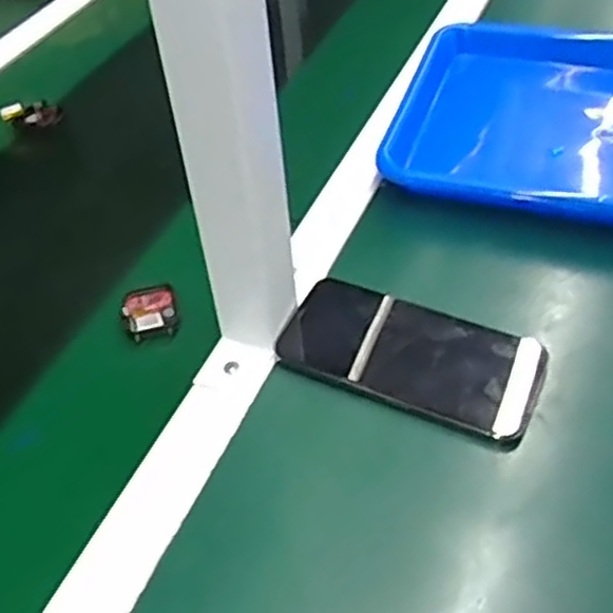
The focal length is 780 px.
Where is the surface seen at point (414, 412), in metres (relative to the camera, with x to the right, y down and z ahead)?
(0.063, 0.062, 0.458)

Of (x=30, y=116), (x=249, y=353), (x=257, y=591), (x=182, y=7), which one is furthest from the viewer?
(x=30, y=116)

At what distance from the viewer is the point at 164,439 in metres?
0.459

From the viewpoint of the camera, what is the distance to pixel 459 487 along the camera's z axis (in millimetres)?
428

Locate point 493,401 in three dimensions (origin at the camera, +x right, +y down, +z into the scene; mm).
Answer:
(108, 55, 451)

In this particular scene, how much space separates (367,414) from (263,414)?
6.3 cm

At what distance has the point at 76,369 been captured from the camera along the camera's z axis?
0.501 metres

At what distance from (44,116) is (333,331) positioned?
1.224 ft

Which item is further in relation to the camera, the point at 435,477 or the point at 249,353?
the point at 249,353

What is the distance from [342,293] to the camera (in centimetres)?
51.9

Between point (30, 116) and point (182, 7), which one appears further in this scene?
point (30, 116)

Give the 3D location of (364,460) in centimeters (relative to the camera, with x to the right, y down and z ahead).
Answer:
(3.3, 8.8, 44.6)

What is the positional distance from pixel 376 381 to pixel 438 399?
0.131ft

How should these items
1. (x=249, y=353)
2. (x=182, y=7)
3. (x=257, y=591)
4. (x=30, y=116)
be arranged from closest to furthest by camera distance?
(x=182, y=7)
(x=257, y=591)
(x=249, y=353)
(x=30, y=116)

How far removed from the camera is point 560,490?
42.5cm

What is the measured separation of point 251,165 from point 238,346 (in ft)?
0.449

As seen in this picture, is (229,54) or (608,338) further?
(608,338)

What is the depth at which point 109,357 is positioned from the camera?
0.507 meters

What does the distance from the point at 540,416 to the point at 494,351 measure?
4.7 centimetres

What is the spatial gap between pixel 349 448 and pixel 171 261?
192 millimetres

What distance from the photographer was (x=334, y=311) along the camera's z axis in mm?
512

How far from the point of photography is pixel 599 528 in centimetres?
41.3

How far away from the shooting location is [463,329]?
49.0 centimetres
